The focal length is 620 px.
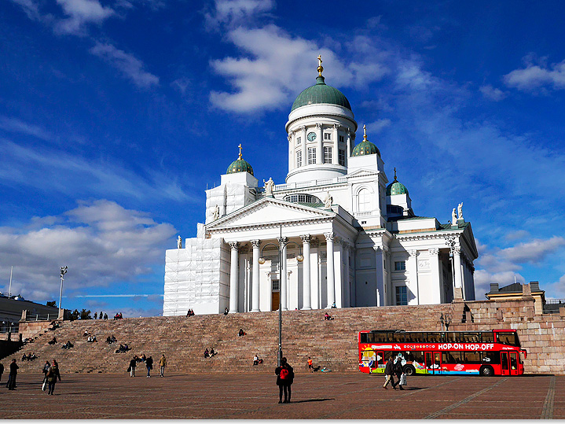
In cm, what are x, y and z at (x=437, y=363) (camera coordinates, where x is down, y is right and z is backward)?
(865, 883, -3556)

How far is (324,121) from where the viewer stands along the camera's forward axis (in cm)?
7763

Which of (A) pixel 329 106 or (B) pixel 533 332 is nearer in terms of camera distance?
(B) pixel 533 332

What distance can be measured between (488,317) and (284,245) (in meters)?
23.6

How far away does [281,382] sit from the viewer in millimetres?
18555

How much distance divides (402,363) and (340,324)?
2130 cm

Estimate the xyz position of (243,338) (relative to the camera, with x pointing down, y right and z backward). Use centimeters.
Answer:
(939, -286, -4581)

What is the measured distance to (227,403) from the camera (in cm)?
1827

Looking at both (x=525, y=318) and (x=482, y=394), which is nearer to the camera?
(x=482, y=394)

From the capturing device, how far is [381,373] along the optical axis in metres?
36.0

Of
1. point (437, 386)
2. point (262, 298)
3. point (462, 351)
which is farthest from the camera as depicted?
point (262, 298)

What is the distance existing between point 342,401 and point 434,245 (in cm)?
4904

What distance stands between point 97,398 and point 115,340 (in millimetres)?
28969

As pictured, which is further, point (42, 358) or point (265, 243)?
point (265, 243)

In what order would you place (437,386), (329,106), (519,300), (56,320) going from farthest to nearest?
1. (329,106)
2. (56,320)
3. (519,300)
4. (437,386)

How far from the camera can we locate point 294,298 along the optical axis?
64628 millimetres

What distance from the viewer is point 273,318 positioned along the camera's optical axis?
164 ft

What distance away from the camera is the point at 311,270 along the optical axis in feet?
211

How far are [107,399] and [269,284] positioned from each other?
149ft

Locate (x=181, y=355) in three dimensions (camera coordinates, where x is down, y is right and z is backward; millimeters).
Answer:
(10285, -7235, -44272)

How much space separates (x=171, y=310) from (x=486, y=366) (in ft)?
132

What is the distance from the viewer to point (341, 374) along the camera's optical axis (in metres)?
35.3

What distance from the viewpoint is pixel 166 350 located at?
45730mm
